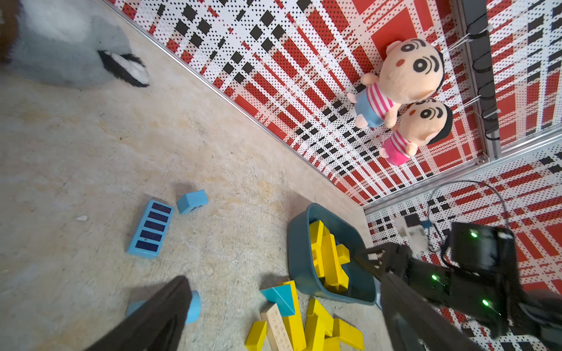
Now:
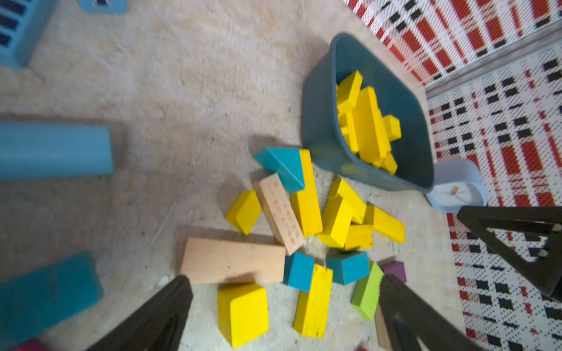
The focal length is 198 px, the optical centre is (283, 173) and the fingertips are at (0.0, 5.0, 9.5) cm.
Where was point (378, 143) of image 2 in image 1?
[336, 273]
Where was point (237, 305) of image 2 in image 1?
out of view
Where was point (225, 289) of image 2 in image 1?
out of view
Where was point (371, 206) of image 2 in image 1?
[337, 318]
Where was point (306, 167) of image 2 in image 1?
[294, 296]
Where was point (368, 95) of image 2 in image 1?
[330, 239]
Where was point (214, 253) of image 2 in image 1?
out of view
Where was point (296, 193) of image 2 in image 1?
[288, 317]
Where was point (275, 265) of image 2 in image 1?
out of view
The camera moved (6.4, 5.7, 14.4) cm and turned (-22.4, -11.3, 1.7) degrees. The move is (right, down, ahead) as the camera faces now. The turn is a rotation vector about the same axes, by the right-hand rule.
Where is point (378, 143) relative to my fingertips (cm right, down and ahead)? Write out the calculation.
Match in image 1: (336, 273)
Lens distortion: small, but non-square pixels can throw off triangulation
Depth by eye ~ 24.5 cm
Right of the camera ~ 11.7 cm
Down from the camera ~ -3.5 cm
Offset = (right, down, depth) - fingertips = (11.7, -3.5, 24.5) - (0.0, 5.0, 9.5) = (11.7, -8.5, 15.0) cm
Between the fingers? no
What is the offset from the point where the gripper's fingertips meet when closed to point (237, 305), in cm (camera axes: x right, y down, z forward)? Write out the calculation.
Match in image 1: out of view, so can't triangulate
Depth by eye ~ 14.1 cm
Right of the camera ~ -3.3 cm
Down from the camera ~ 8.8 cm
Offset = (right, down, depth) - fingertips = (-3.3, 8.8, 14.1) - (0.0, 5.0, 9.5) = (-3.3, 3.8, 4.6) cm
Between the fingers? no
